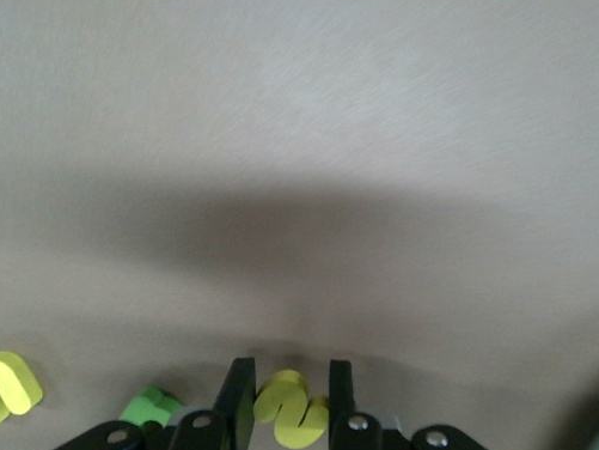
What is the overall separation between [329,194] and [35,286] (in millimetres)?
111

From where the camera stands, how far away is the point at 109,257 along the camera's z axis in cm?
16.9

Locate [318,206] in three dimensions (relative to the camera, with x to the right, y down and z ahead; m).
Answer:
(0.007, -0.007, 0.162)

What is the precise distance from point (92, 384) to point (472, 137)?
16.4cm

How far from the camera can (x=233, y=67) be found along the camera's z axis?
0.516 ft

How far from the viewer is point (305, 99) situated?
15.7 cm

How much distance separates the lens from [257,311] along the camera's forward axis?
169 mm

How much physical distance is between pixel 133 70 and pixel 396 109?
0.297ft

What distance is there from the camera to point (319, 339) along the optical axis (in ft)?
0.553

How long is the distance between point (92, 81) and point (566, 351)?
0.193m

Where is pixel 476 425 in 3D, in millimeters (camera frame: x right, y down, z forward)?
(66, 75, 170)

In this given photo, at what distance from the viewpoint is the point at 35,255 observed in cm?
17.0

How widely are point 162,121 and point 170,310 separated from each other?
0.067 meters

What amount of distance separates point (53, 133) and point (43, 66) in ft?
0.074

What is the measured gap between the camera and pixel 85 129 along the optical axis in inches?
6.42

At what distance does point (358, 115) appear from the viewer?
15.7 centimetres

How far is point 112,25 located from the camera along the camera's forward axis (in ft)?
0.517

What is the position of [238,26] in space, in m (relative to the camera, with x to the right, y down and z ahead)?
(-0.020, -0.066, 0.155)
